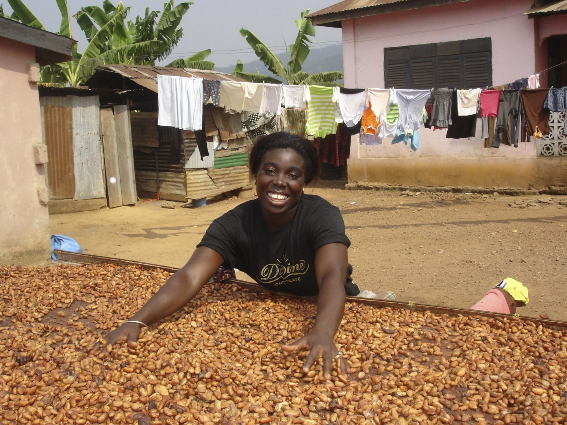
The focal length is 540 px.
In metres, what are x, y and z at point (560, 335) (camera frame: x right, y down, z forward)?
(1.20, 0.53, 2.33)

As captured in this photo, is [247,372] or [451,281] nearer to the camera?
[247,372]

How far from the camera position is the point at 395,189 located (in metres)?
11.6

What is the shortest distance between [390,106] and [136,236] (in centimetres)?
438

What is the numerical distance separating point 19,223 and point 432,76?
26.9 ft

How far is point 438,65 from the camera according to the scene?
10653 millimetres

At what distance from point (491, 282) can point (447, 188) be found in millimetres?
5833

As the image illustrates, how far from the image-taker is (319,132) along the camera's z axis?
8.07m

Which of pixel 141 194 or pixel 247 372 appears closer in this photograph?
pixel 247 372

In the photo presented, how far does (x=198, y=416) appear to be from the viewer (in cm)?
182

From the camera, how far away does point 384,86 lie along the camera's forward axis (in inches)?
445

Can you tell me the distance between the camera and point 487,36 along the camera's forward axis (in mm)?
10035

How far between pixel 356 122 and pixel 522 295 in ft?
16.2

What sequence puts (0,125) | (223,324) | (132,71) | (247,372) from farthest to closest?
(132,71), (0,125), (223,324), (247,372)

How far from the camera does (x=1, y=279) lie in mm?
3690

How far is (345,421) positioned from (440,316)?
1048mm

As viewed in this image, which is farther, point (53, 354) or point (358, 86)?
point (358, 86)

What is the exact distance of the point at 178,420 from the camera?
181 cm

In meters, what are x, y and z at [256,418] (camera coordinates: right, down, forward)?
(-0.09, 0.69, 1.79)

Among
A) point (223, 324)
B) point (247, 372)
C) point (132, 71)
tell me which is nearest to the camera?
point (247, 372)

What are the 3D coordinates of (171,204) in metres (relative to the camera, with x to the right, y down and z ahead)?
(-2.25, -0.15, 10.77)

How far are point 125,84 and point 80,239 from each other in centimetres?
389

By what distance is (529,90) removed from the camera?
24.5 feet
